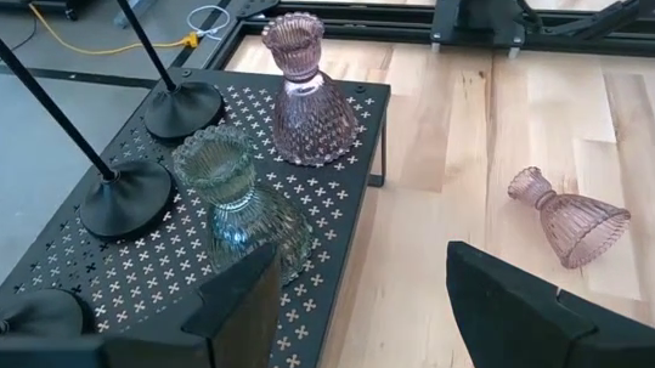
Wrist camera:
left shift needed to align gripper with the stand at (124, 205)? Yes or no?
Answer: yes
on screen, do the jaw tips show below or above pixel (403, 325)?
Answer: The jaw tips appear above pixel (403, 325) in the image.
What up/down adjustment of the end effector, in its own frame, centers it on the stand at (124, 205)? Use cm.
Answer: The gripper should go 4.4 cm down.
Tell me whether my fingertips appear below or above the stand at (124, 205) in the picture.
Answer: In the picture, the fingertips are below the stand at (124, 205).
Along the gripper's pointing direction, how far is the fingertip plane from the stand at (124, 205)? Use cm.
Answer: The stand at (124, 205) is 15.0 cm ahead.
